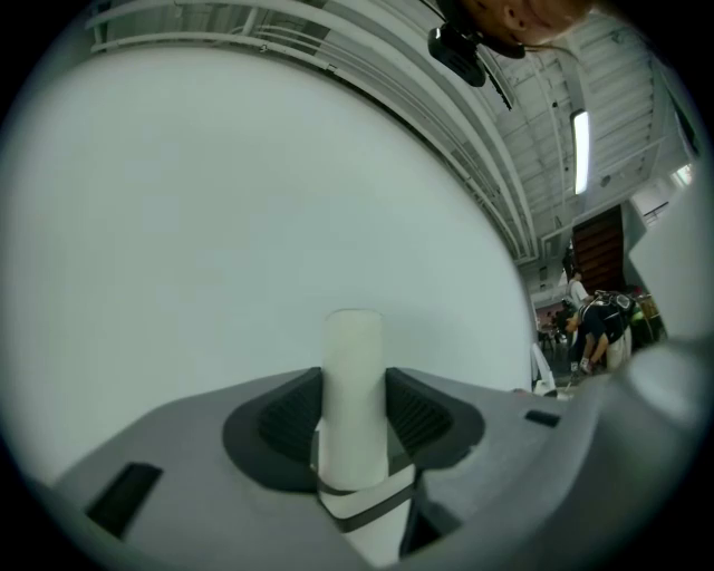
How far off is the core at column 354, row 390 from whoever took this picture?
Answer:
The camera is 3.8 inches from the core at column 354, row 390.
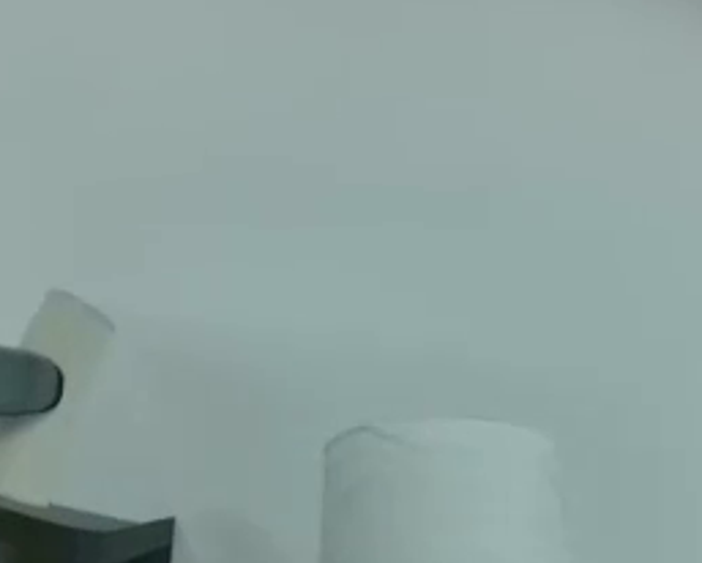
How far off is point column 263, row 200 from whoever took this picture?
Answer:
The camera is 14.8 inches from point column 263, row 200.
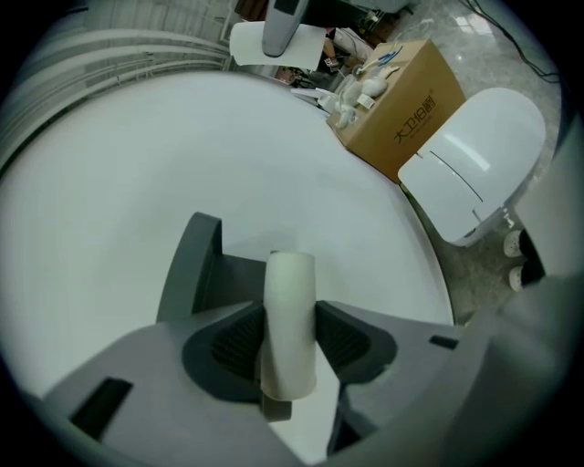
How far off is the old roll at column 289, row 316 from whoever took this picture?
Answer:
The camera is 3.5 inches from the old roll at column 289, row 316.
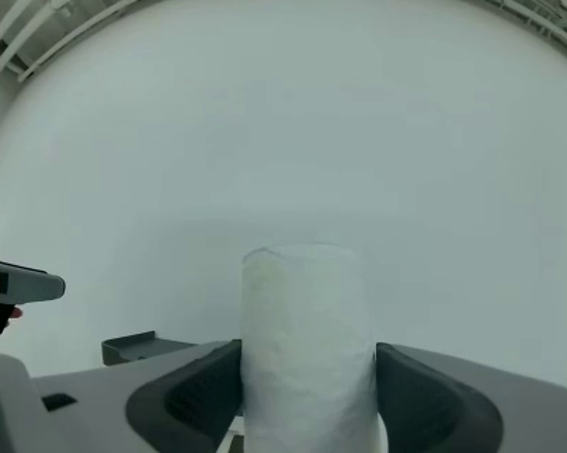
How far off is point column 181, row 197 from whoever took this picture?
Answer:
The camera is 11.6 inches from point column 181, row 197.
